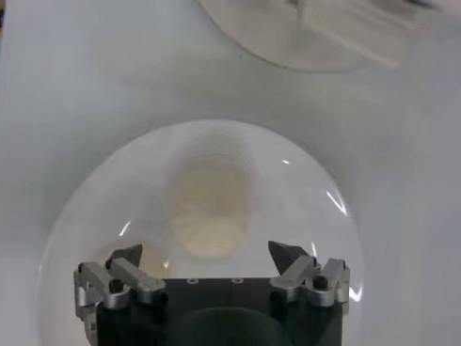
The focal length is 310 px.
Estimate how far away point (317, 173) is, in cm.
32.5
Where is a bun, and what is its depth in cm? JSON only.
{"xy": [210, 212], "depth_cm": 30.3}
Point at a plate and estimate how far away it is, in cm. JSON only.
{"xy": [97, 216], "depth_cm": 27.2}
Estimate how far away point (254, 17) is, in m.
0.307
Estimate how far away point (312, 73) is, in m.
0.341
